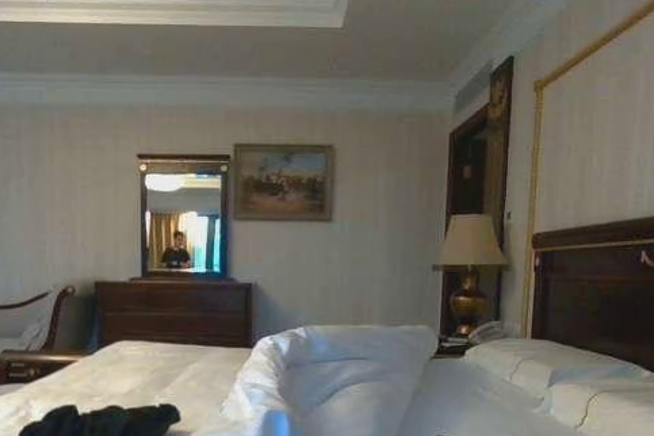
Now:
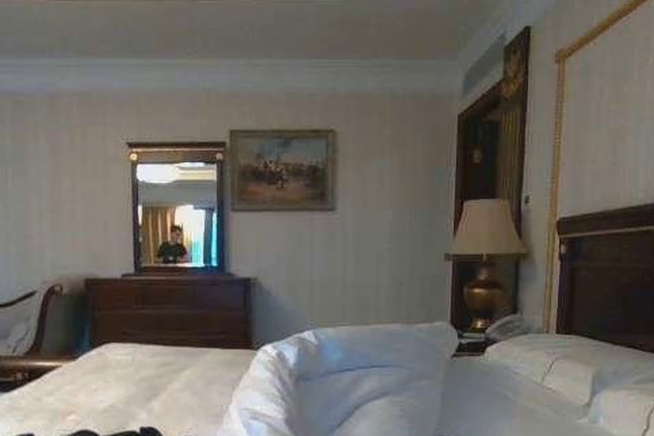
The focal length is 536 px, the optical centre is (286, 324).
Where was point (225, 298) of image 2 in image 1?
[227, 302]
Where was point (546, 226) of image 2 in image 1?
[524, 240]
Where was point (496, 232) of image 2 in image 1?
[480, 244]
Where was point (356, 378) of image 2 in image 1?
[339, 367]
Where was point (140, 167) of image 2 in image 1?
[148, 176]
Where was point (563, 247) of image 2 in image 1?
[538, 260]
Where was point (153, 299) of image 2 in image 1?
[159, 302]
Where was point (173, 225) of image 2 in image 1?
[177, 231]
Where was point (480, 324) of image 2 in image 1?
[464, 330]
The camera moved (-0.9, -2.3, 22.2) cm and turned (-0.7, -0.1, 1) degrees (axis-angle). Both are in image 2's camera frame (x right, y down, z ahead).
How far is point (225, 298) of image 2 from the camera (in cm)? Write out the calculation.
Match in image 1: (227, 302)
Lens distortion: small
Corrected for the turn = (227, 302) rotated by (0.7, 0.1, -1) degrees = (227, 296)
Shift in x = 227 - 225 = 2 px, too small to triangulate
Depth: about 370.2 cm
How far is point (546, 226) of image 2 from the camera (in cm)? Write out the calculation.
Match in image 1: (524, 240)
Lens distortion: small
Corrected for the turn = (524, 240) rotated by (0.7, 0.1, -1) degrees = (524, 229)
Shift in x = 524 - 546 = -22 px
Pixels from centre = 524 - 286 = 238 px
Depth = (focal length * move right - pixels from centre * move ahead) / shift = (536 * (-0.9) - 238 * 22.2) / (-22) = (-482.4 - 5283.6) / (-22) = -5766 / (-22) = 262.1 cm
